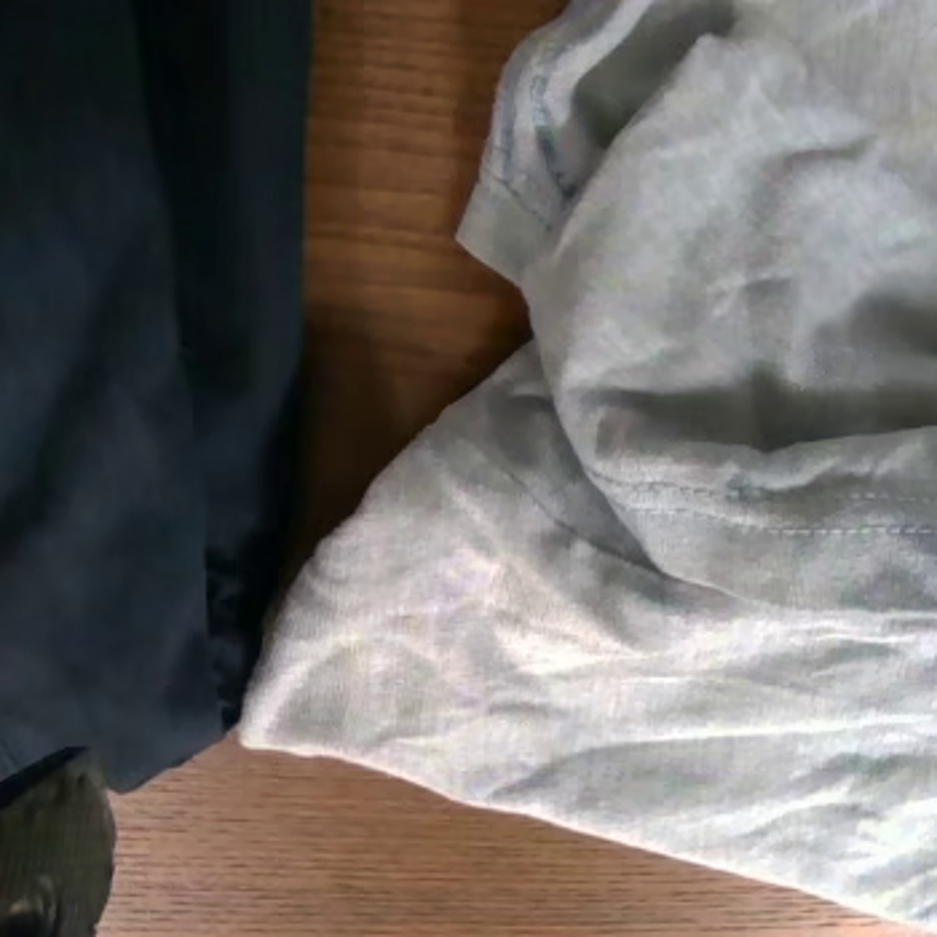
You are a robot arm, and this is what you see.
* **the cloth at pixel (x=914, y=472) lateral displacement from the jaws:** right 66 millimetres
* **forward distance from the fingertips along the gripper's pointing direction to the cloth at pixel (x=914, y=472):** 65 millimetres
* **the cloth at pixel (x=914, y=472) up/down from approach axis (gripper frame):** up 8 millimetres
